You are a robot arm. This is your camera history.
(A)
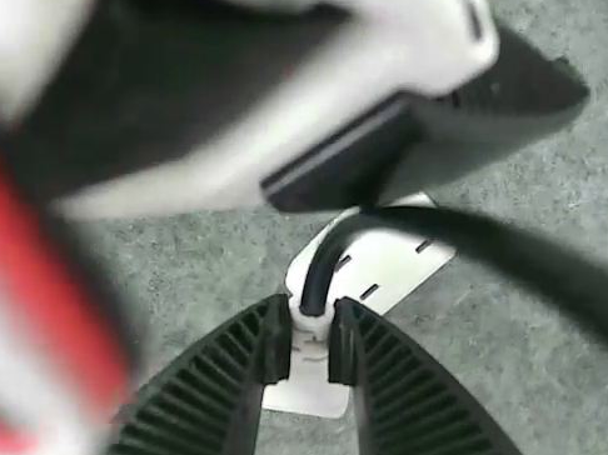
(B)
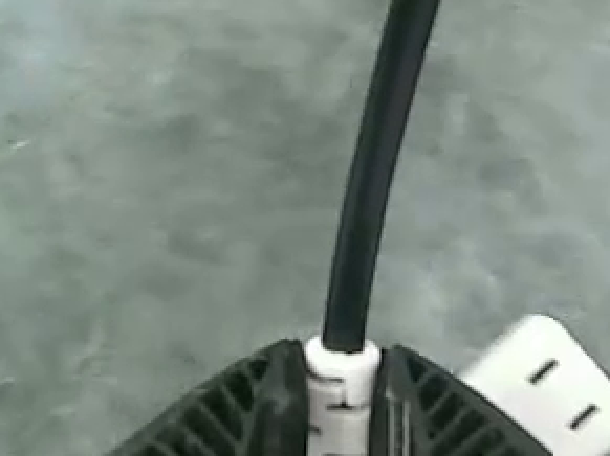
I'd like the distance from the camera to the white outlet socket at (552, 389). 187 mm
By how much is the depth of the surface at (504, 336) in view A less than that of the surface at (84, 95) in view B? 29 mm
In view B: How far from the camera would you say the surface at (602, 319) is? 214 mm
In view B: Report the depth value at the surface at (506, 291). 215 mm
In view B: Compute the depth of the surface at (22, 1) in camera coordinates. 226 mm
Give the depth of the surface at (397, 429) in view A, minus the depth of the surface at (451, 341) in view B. -122 mm
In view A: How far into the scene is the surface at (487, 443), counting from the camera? 84 mm
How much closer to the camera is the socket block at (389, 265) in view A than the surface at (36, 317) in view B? 45 mm
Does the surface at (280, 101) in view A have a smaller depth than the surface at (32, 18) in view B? Yes
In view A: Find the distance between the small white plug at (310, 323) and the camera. 130 mm
